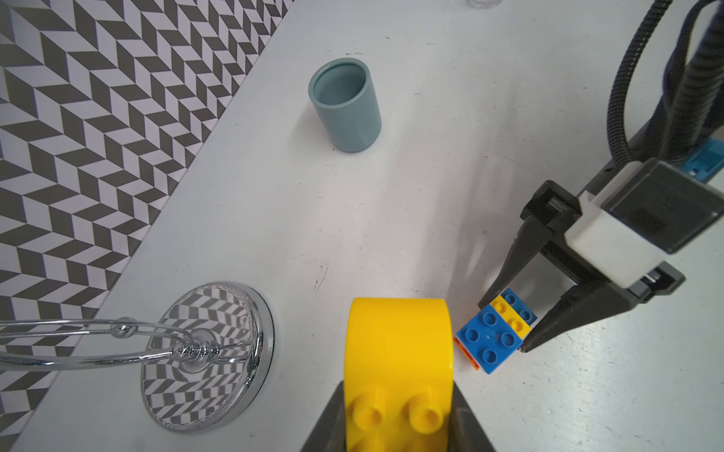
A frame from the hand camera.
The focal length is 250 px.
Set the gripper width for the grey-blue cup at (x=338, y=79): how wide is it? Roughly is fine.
0.07 m

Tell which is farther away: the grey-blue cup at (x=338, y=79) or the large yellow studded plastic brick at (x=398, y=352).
the grey-blue cup

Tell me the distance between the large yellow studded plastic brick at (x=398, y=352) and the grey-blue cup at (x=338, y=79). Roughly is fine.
0.31 m

